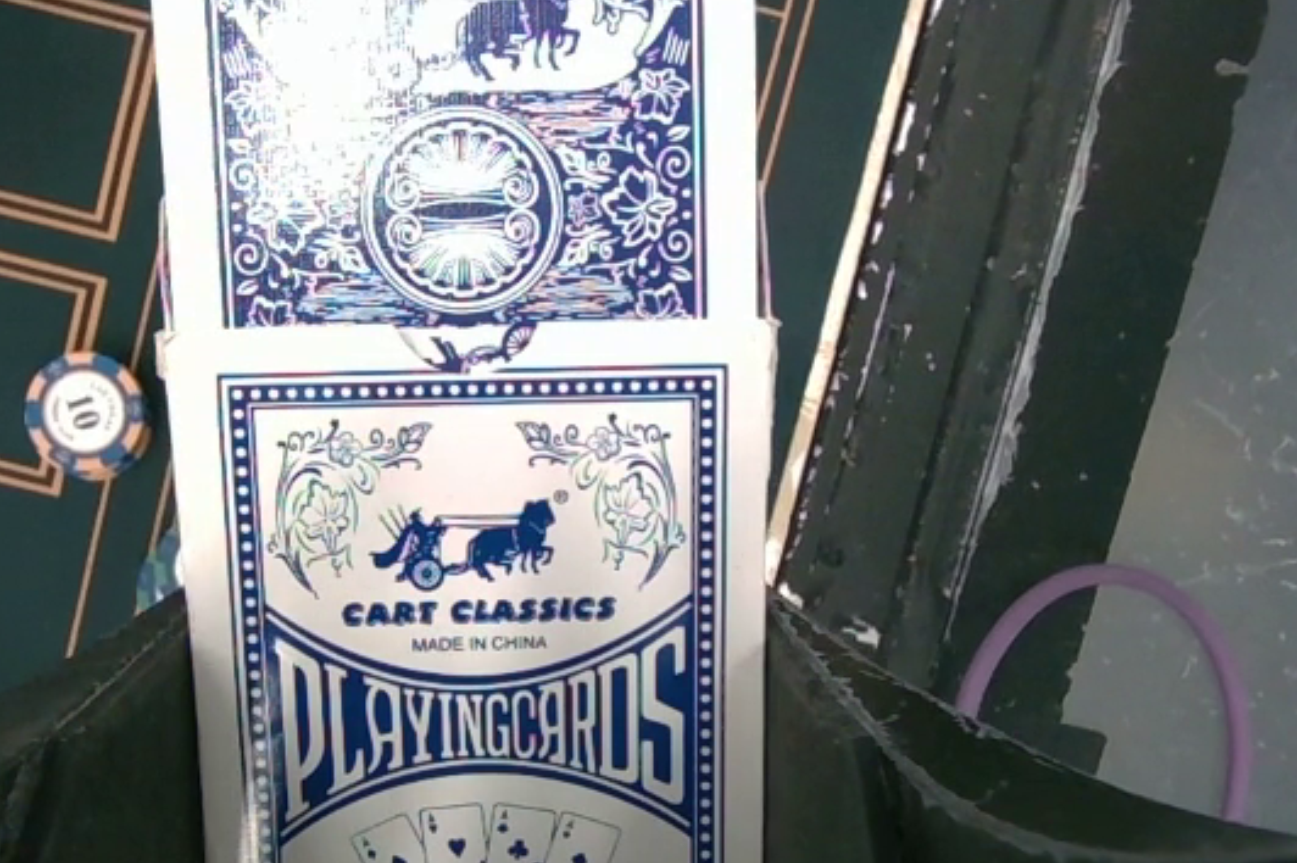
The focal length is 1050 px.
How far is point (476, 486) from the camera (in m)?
0.112
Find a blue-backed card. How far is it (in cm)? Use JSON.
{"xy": [459, 25], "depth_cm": 10.9}
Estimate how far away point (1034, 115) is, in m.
0.359
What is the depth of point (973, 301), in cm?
36.3
